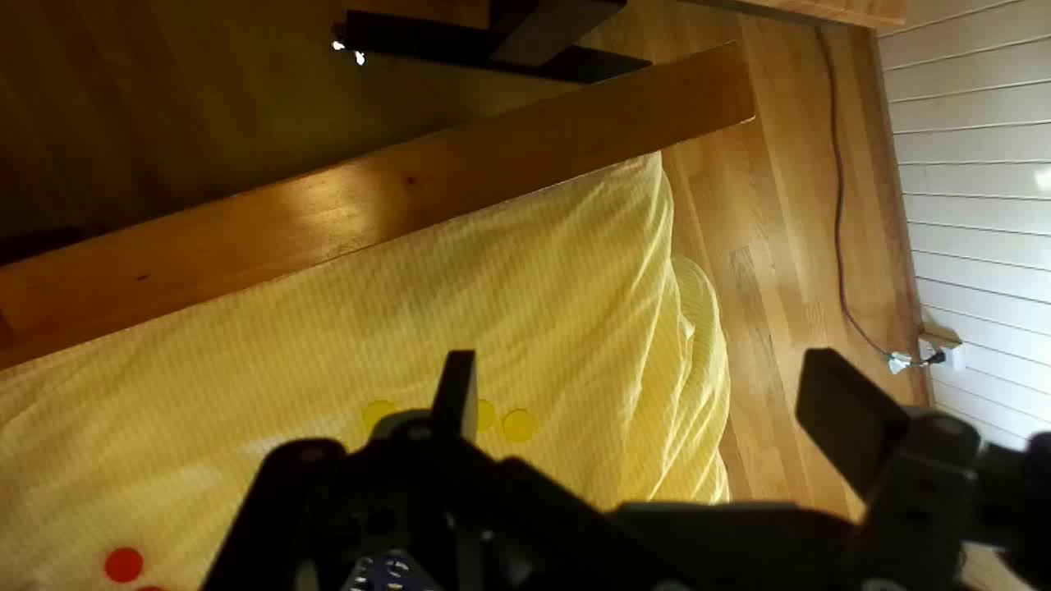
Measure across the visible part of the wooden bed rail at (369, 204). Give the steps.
Real size ≈ 6.9 cm
Opposite edges: (355, 160), (382, 241)
Size in the image = √((382 − 355)² + (241 − 160)²) = 85 px
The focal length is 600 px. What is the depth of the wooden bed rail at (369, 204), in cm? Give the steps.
Depth = focal length × real size / size in the image = 600 × 6.9 / 85 = 48.7 cm
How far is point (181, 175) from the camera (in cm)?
102.7
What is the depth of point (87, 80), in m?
0.97
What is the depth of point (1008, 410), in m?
1.65
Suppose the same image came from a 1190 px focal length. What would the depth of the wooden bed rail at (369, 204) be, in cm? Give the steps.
Depth = focal length × real size / size in the image = 1190 × 6.9 / 85 = 96.6 cm
